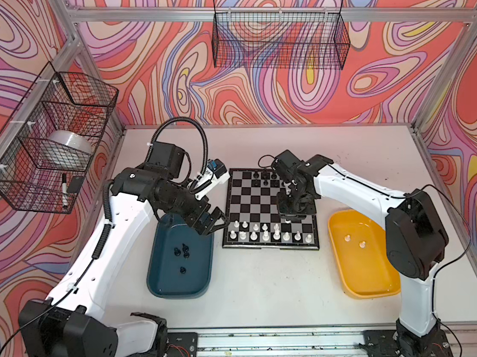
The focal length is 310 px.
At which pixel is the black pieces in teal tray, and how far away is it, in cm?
(186, 251), 89.2 cm
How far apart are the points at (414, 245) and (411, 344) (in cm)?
29.8
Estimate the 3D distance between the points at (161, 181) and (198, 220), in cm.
15.2
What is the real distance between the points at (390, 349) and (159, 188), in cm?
67.0
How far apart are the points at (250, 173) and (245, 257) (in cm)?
28.8
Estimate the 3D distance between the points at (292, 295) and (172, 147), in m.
0.53
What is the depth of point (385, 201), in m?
0.54
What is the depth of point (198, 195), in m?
0.67
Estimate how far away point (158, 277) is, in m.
0.85
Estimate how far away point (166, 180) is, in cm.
55.7
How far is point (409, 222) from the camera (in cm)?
50.5
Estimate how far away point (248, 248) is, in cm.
91.0
